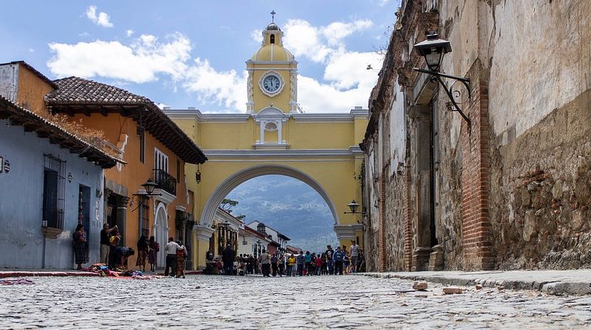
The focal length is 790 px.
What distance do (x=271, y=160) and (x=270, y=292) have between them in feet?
101

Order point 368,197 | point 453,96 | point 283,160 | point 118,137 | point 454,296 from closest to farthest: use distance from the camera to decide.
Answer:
point 454,296
point 453,96
point 118,137
point 368,197
point 283,160

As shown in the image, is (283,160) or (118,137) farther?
(283,160)

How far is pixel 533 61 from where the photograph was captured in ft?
25.2

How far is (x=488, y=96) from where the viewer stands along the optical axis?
934 centimetres

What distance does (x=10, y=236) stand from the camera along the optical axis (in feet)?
47.1

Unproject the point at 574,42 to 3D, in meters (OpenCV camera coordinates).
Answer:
(2.34, -1.02, 6.58)

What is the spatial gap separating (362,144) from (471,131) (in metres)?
21.9

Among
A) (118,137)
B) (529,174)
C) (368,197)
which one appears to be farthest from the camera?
(368,197)

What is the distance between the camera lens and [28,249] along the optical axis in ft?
50.1

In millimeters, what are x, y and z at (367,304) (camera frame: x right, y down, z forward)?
(496, 963, 5416)

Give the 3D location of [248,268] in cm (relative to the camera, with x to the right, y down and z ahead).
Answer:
(-261, 579, 4372)

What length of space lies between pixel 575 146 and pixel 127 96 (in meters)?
18.6

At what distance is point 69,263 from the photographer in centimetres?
1790

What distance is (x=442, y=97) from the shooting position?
40.6 feet

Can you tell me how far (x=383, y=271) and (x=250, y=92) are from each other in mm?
23002

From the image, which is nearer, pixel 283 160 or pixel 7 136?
pixel 7 136

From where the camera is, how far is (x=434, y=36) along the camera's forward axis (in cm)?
994

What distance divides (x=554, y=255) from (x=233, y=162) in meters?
32.4

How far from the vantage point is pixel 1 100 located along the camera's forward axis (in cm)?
1314

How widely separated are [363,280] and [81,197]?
9319mm

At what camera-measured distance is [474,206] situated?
959cm
